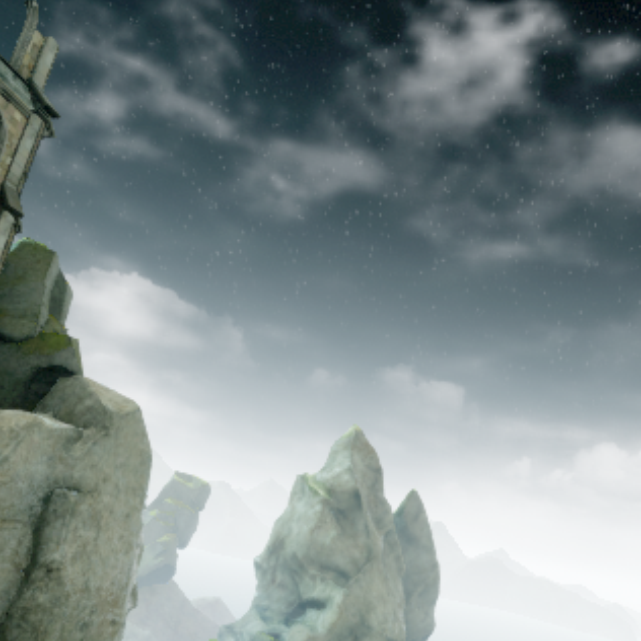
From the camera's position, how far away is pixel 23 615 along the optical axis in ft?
67.5

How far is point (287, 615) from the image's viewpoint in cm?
6495

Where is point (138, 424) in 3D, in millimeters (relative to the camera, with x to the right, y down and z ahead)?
(-7370, 4251, 26323)

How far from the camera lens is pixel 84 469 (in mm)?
23229

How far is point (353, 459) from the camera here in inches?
2874

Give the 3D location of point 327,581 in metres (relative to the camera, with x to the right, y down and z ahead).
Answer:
(0.70, 25.71, 64.30)

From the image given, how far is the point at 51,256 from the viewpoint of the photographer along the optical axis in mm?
30234

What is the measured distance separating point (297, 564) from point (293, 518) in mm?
5209

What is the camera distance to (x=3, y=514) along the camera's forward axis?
67.0 ft

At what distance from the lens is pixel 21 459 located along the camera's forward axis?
68.7ft

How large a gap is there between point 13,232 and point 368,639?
163ft

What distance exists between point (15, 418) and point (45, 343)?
22.5 ft

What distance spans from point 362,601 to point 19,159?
51953 millimetres

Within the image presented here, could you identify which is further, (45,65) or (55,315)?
(55,315)

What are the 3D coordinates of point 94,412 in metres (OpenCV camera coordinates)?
(-8.75, 3.58, 25.06)

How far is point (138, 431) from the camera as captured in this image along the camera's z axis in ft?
86.2

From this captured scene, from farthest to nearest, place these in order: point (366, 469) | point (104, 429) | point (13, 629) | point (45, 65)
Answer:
point (366, 469), point (45, 65), point (104, 429), point (13, 629)

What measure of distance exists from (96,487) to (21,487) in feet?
9.38

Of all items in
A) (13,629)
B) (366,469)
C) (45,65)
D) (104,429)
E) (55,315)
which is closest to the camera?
(13,629)

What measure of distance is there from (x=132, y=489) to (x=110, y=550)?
2451mm

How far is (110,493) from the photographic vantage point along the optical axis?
24.2 m

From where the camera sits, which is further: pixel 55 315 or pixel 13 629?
pixel 55 315
